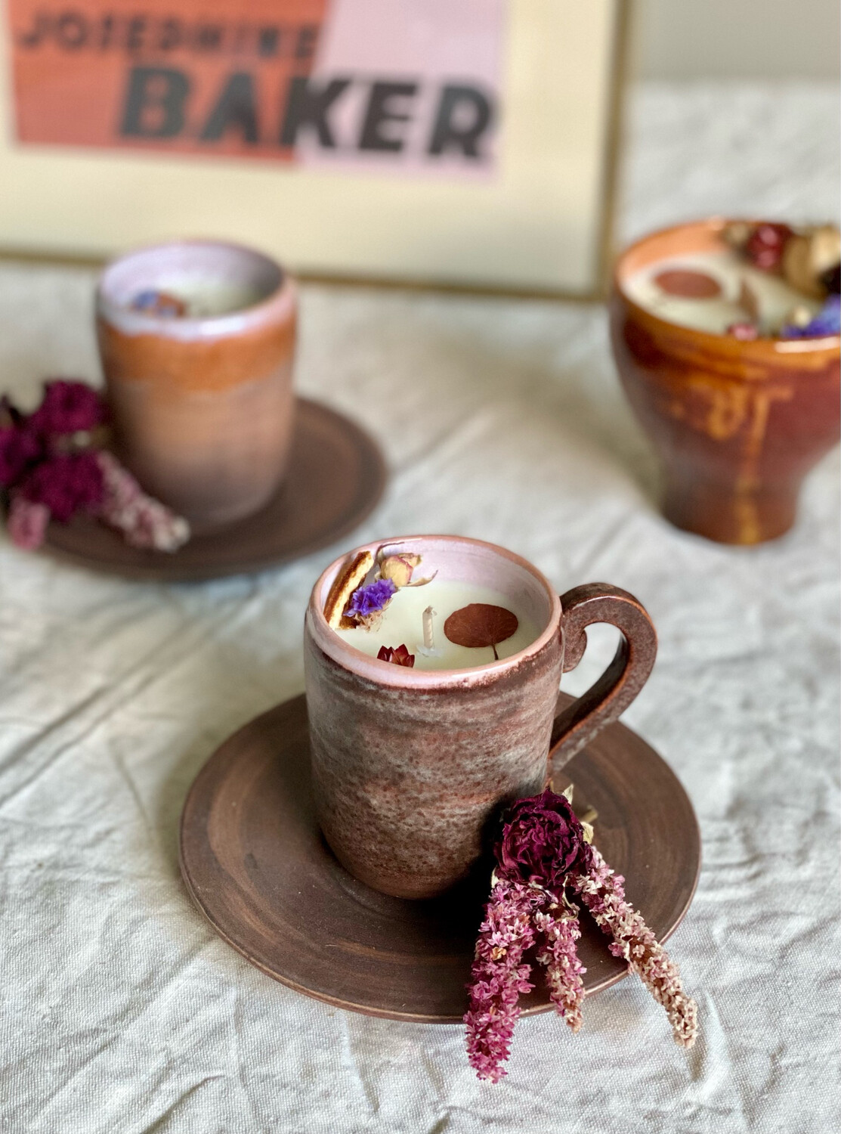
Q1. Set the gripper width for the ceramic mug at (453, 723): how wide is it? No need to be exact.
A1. Around 8 cm

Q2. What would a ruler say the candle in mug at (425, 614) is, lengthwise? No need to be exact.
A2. Around 6 cm

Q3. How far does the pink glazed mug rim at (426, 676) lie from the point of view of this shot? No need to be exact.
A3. Around 51 cm

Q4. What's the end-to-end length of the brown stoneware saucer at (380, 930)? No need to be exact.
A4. Around 15 cm

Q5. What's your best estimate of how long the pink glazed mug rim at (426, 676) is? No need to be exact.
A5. Around 7 cm

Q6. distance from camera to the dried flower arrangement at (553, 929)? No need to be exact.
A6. Around 52 cm

